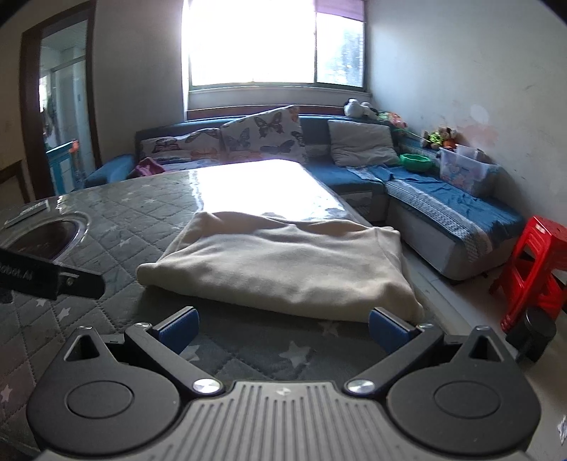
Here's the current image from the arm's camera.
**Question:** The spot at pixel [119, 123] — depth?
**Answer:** 5.5 feet

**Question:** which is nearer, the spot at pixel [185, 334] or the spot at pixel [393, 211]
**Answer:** the spot at pixel [185, 334]

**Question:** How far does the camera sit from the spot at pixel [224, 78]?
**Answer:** 7.8 feet

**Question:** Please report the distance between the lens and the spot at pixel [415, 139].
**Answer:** 6.7 feet

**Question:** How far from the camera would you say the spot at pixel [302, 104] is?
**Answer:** 7.9 feet

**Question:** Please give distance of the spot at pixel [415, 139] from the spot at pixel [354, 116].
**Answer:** 2.0 feet

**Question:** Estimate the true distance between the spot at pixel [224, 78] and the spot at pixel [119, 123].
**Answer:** 4.2 feet

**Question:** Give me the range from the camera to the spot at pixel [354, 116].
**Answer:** 7.1 feet

